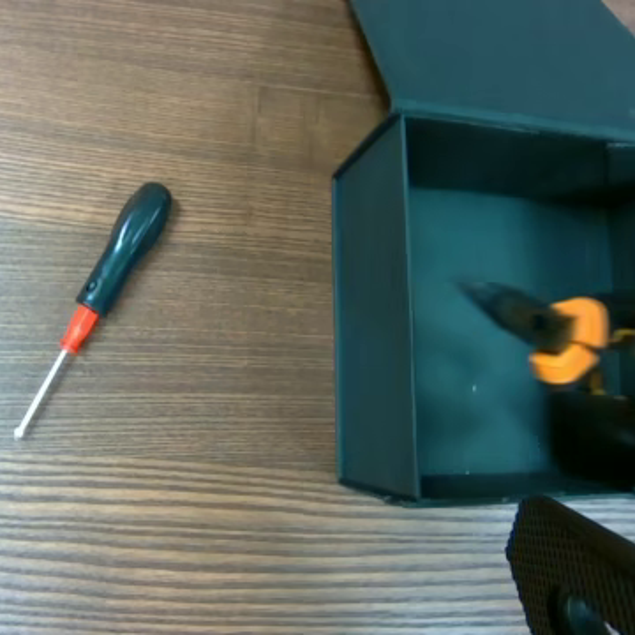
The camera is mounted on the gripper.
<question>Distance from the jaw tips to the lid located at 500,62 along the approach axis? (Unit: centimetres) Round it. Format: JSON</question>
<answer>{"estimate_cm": 27}</answer>
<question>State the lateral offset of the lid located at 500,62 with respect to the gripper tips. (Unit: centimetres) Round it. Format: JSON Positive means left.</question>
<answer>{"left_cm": -14}</answer>
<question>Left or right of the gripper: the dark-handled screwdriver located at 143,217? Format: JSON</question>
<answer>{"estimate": "left"}</answer>
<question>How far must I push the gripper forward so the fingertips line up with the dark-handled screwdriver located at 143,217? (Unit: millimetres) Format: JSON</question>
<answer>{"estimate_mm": 216}</answer>
